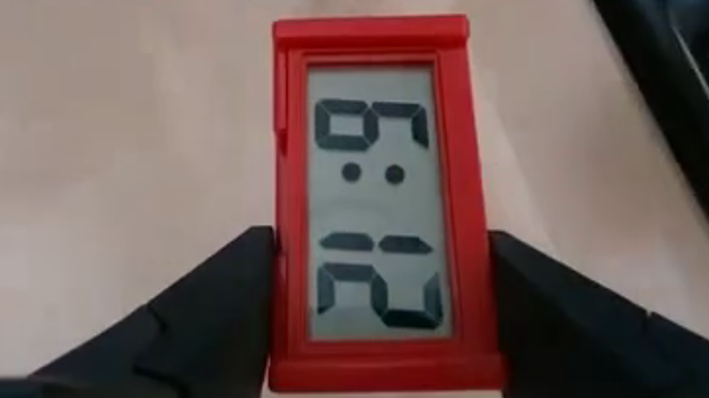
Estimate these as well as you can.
From end to end, how long is the small display?
A. 2.5in
B. 1.5in

A. 2.5in

Before I pick it up, is the small display wider than 3in?
A. Yes
B. No

B. No

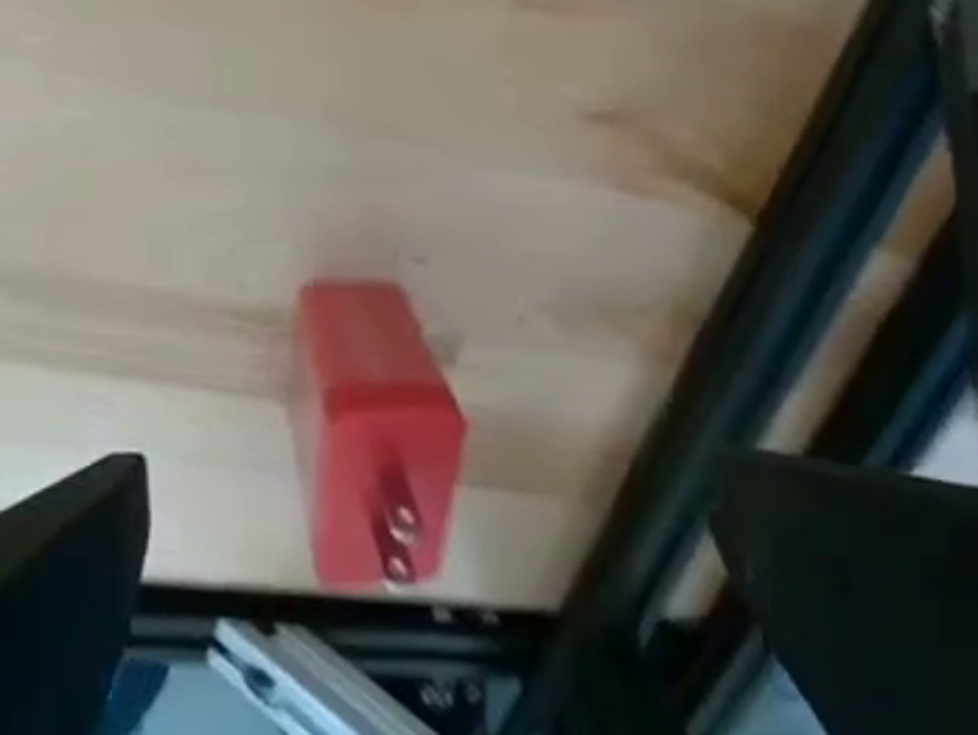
From end to end, how long is the red block?
A. 1.7in
B. 1.1in
C. 0.7in
D. 2.8in

D. 2.8in

Before I pick it up, is the red block wider than 0.54in?
A. No
B. Yes

B. Yes

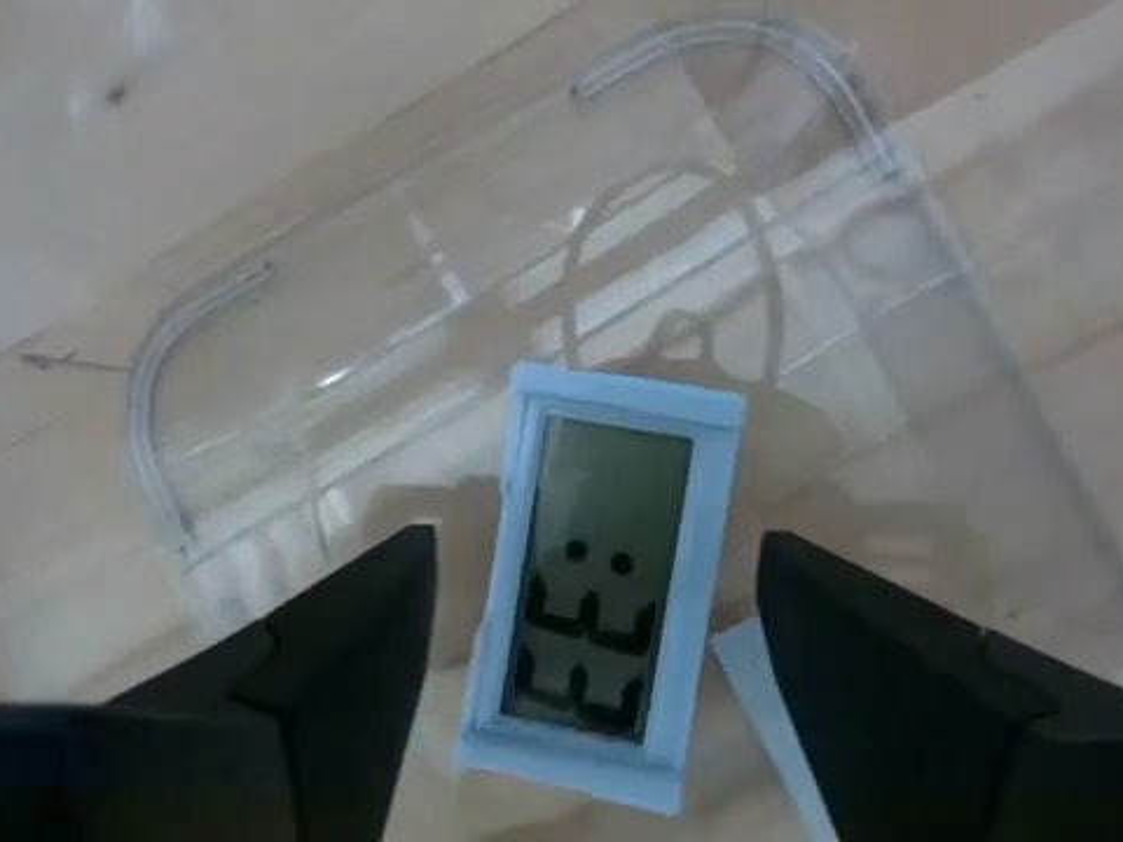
From end to end, how long is the small screen?
A. 1.4in
B. 2.6in

B. 2.6in

Before I pick it up, is the small screen wider than 2.5in?
A. Yes
B. No

B. No

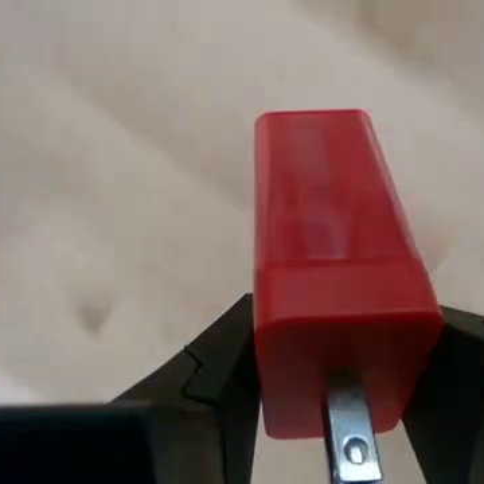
Before I pick it up, is the held red block wider than 3in?
A. Yes
B. No

B. No

